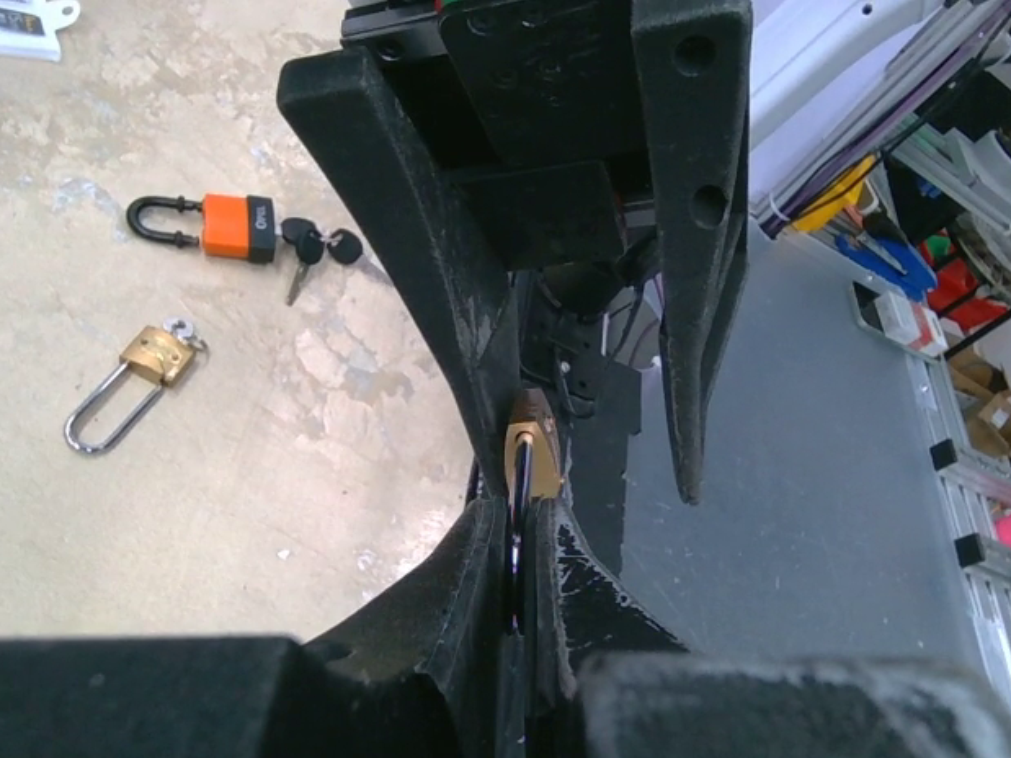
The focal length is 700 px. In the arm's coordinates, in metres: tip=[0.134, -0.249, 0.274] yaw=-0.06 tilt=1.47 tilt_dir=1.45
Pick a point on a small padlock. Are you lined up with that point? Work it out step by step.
Small padlock: at (239, 216)
Going straight down, the gripper lands at: (274, 726)
Offset right in the image ~ -0.092 m
Offset up in the image ~ 0.288 m
Image right, in the arm's axes = (cos(yaw), sin(yaw)) = (cos(-0.06), sin(-0.06)) = (0.998, -0.060)
Image up, in the arm's axes = (-sin(yaw), cos(yaw)) = (0.060, 0.998)
Move = offset right * image right + offset up * image up = -0.092 * (0.998, -0.060) + 0.288 * (0.060, 0.998) = (-0.075, 0.293) m
Target = tip + move = (0.134, -0.249) + (-0.075, 0.293) = (0.059, 0.044) m
Length of the move = sqrt((-0.075)**2 + 0.293**2) = 0.302 m
Lined up (within 0.02 m)? 0.302 >= 0.02, so no
